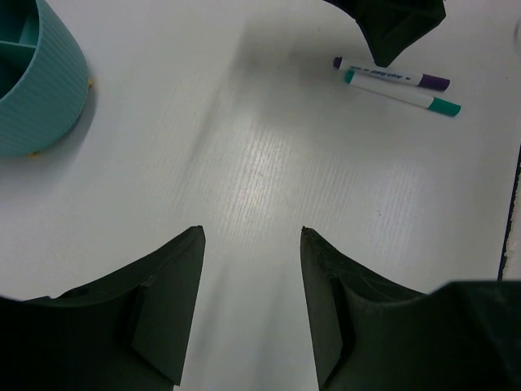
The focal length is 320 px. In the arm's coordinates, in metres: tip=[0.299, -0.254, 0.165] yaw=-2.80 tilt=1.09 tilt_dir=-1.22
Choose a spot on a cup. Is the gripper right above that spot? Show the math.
Cup: at (32, 77)
Where the gripper would land: (258, 252)
Offset right in the picture ≈ -0.160 m
Offset up in the picture ≈ 0.121 m
Picture right, in the arm's axes = (cos(yaw), sin(yaw)) = (cos(-2.80), sin(-2.80)) = (-0.942, -0.335)
Picture up, in the arm's axes = (-sin(yaw), cos(yaw)) = (0.335, -0.942)
Move = offset right × picture right + offset up × picture up = -0.160 × (-0.942, -0.335) + 0.121 × (0.335, -0.942) = (0.191, -0.060) m
New position = tip + move = (0.299, -0.254) + (0.191, -0.060) = (0.490, -0.314) m
Distance to move = √(0.191² + (-0.060)²) = 0.200 m
Lined up (within 0.02 m)? 0.200 ≥ 0.02, so no
